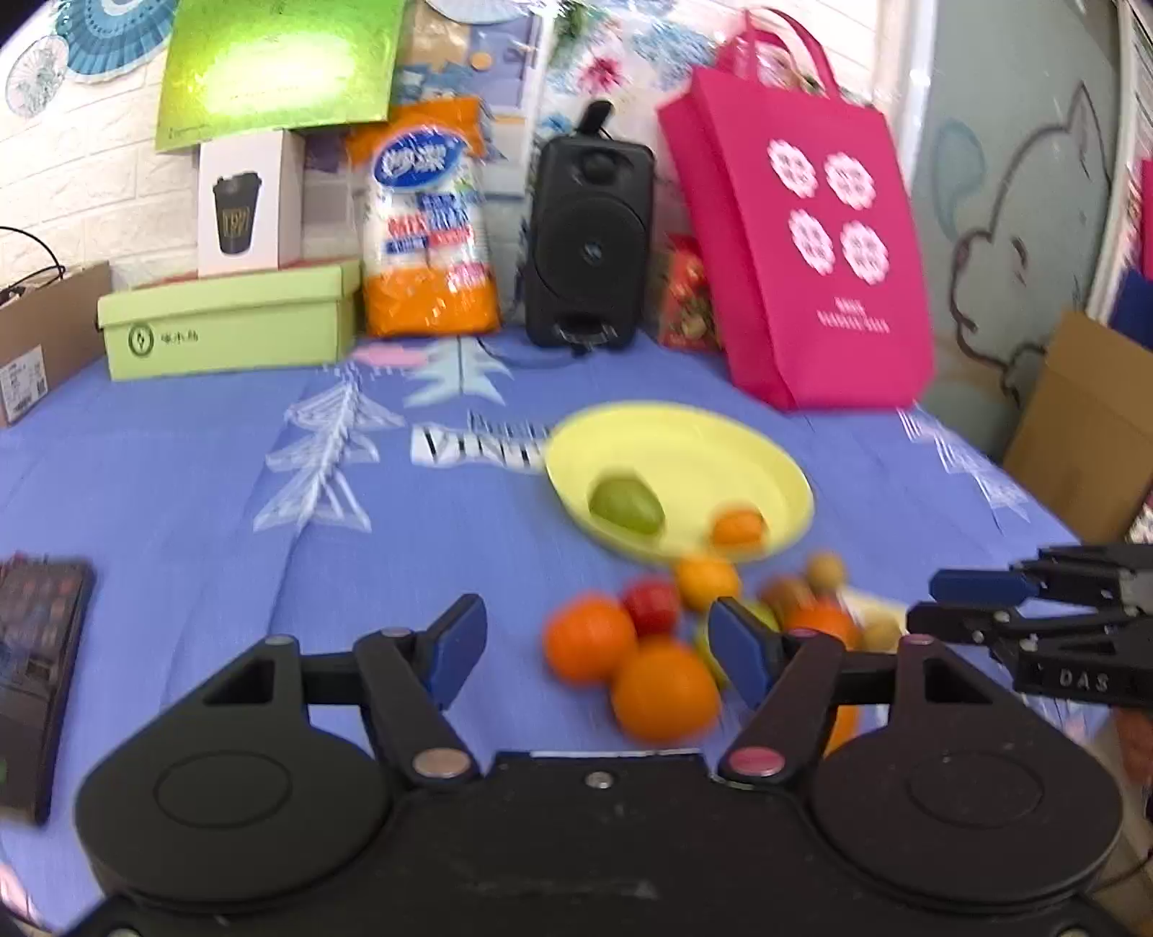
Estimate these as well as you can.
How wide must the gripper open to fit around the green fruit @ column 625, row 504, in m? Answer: ~0.030 m
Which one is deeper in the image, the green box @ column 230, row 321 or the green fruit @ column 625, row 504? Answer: the green box
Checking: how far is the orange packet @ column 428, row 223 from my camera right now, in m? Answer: ~0.501 m
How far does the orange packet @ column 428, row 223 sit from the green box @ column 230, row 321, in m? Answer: ~0.227 m
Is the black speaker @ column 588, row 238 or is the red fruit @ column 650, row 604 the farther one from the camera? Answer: the black speaker
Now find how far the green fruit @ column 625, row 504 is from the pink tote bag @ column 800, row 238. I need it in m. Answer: ~0.409 m
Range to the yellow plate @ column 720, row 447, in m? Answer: ~0.429 m
